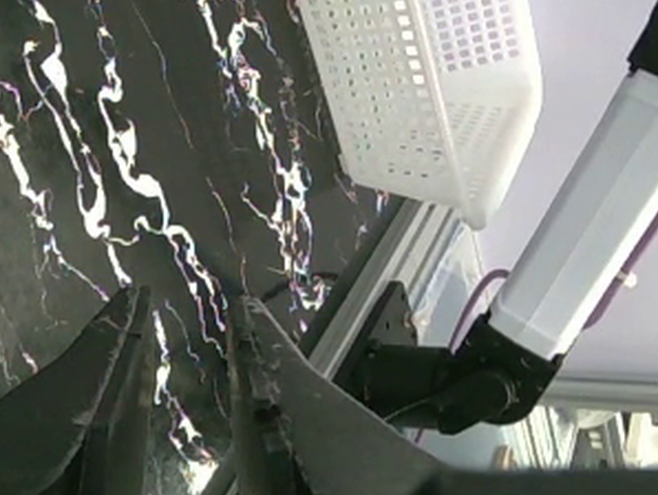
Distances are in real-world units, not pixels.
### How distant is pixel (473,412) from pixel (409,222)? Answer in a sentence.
They're about 22.4 centimetres apart.

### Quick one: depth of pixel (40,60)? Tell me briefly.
Estimated at 39.4 centimetres.

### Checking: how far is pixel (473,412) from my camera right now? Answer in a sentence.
It's about 61.8 centimetres away.

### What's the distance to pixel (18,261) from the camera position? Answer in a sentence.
It's roughly 37.9 centimetres from the lens.

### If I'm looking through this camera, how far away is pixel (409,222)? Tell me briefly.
Roughly 79.5 centimetres.

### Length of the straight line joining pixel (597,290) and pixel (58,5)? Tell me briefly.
Straight line: 36.9 centimetres.

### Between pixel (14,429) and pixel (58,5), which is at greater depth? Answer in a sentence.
The farther one is pixel (58,5).

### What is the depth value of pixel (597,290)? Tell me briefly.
Approximately 56.8 centimetres.

